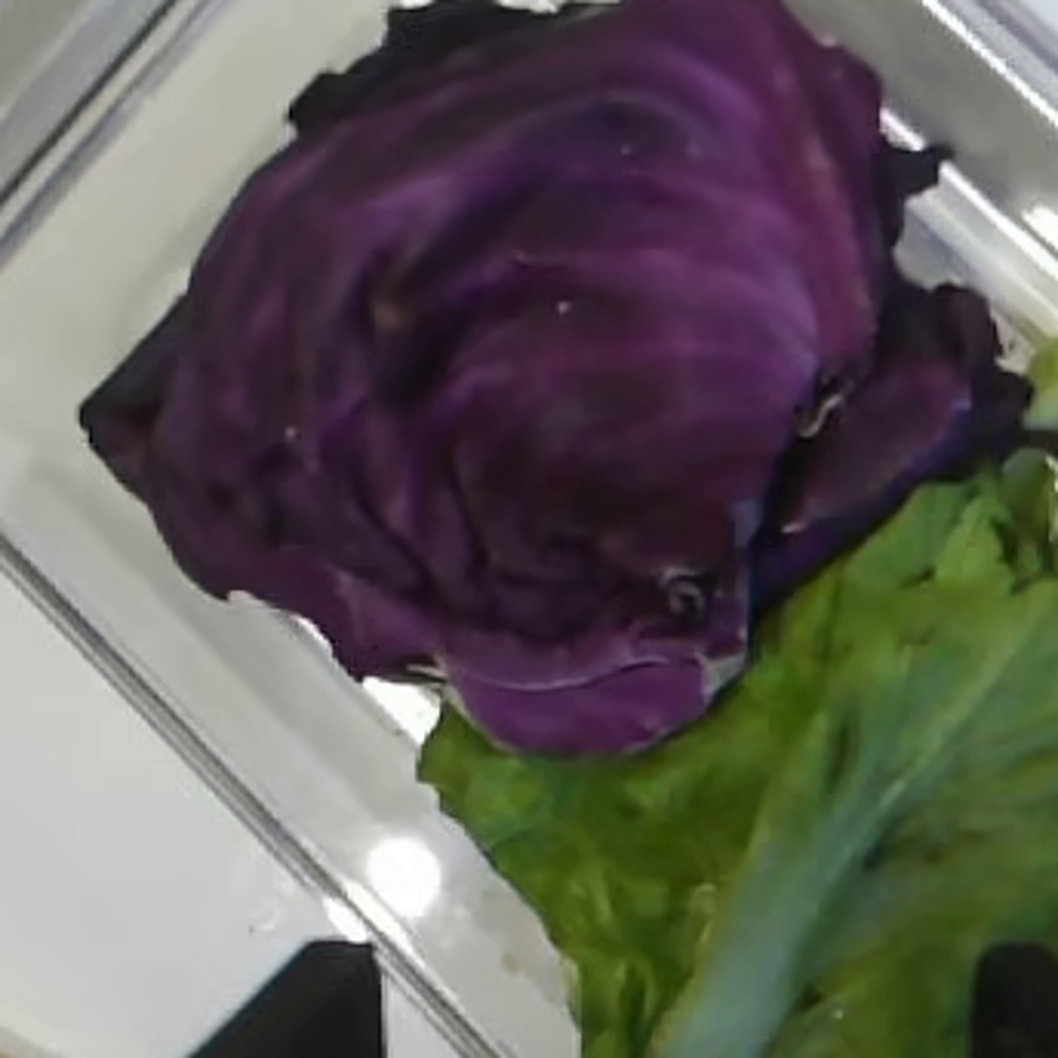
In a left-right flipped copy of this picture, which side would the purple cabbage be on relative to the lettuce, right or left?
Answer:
right
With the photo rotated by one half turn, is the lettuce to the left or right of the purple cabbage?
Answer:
left
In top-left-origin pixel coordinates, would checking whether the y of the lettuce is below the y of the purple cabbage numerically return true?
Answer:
no
